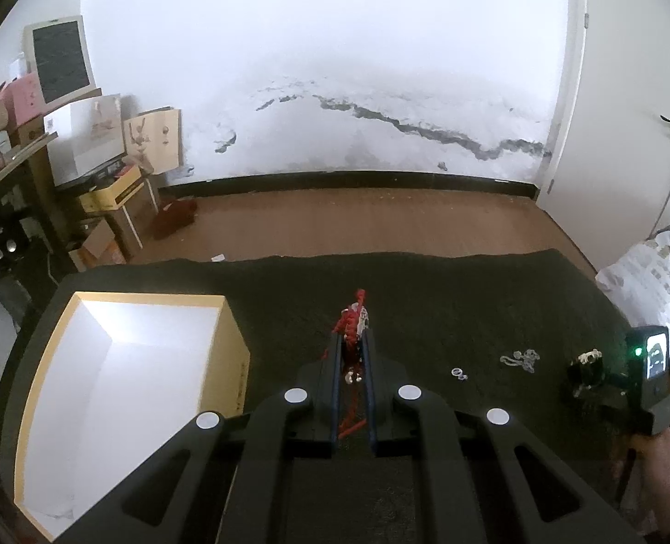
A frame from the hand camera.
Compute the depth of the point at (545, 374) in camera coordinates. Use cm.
around 28.7 cm
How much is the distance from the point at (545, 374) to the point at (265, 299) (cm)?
around 41.2 cm
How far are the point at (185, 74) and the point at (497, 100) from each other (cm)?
around 169.6 cm
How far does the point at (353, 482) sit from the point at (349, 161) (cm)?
around 148.6 cm
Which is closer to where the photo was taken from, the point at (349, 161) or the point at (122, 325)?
the point at (122, 325)
